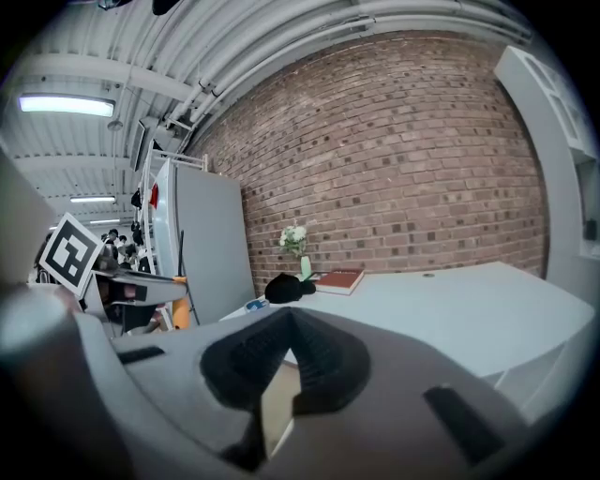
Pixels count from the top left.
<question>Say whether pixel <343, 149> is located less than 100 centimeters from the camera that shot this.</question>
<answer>yep</answer>
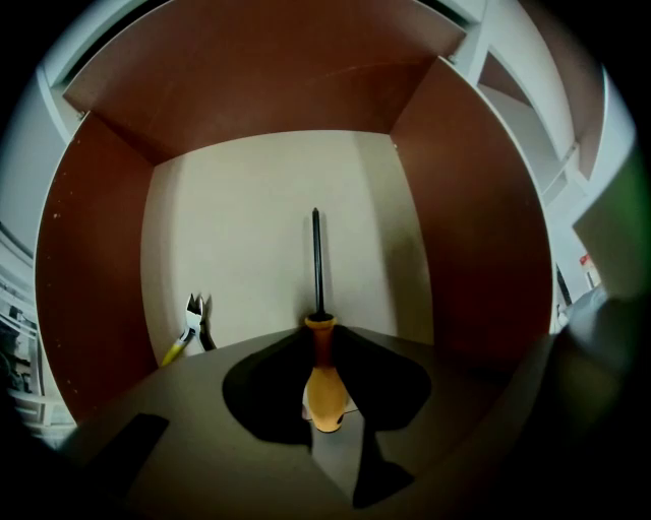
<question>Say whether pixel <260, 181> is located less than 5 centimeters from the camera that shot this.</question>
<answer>nope</answer>
